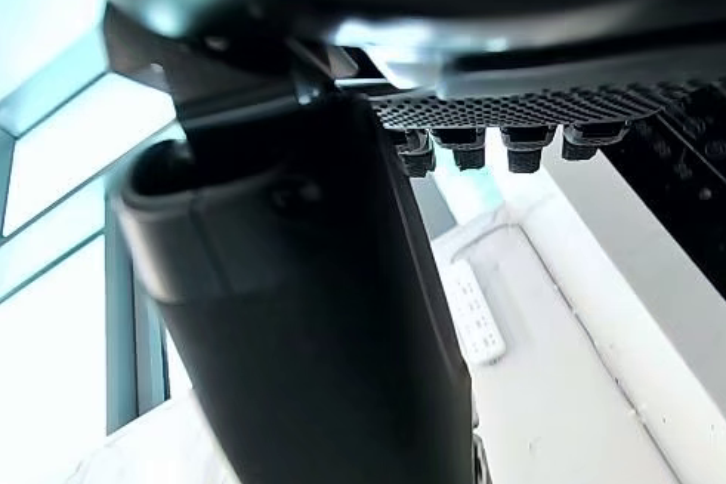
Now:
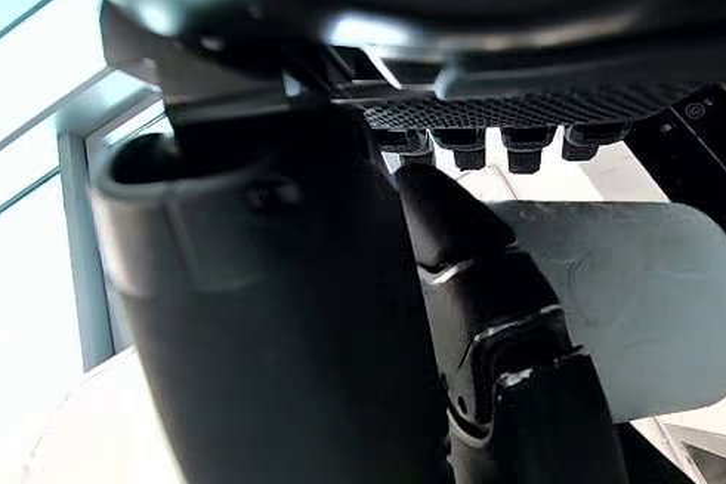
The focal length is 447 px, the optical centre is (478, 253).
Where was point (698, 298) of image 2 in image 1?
out of view
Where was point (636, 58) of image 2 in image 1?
on the gripper
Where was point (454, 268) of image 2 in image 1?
moved
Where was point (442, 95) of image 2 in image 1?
on the gripper
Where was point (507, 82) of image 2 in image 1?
on the gripper
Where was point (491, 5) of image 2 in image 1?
on the gripper
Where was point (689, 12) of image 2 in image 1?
on the gripper
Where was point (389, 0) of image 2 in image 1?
on the gripper
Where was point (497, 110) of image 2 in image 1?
on the gripper
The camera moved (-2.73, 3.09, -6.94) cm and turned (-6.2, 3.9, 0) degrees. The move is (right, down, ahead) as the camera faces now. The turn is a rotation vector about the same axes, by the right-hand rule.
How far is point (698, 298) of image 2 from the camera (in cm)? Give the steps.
In image 1: out of view, so can't triangulate
Estimated depth ≈ 10.3 cm
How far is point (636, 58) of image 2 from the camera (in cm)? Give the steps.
In image 1: it moves with the camera, so can't triangulate
Estimated depth ≈ 5.2 cm
